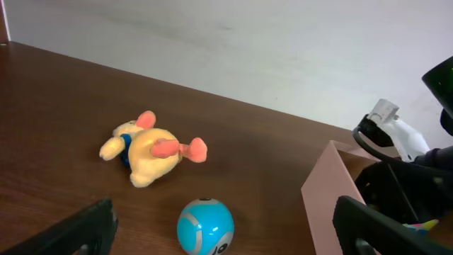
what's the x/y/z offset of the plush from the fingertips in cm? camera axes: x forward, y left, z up [18.2, 9.4, 0.9]
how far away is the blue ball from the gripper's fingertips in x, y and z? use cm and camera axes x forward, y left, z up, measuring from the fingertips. [12.1, 2.0, -5.5]
